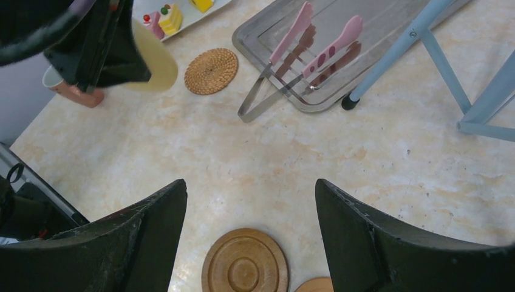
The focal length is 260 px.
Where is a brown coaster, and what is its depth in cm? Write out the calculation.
Location: (245, 267)
Endpoints: (204, 260), (285, 260)
Apparent size = 285 - 204 = 81 px
Real size ~ 10.4 cm
Distance from the camera = focal length * real size / apparent size = 260 * 10.4 / 81 = 33.4 cm
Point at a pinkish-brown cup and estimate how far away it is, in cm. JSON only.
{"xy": [90, 100], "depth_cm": 52.6}
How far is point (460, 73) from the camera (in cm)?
35.2
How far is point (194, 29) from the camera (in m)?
0.564
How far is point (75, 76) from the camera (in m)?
0.215
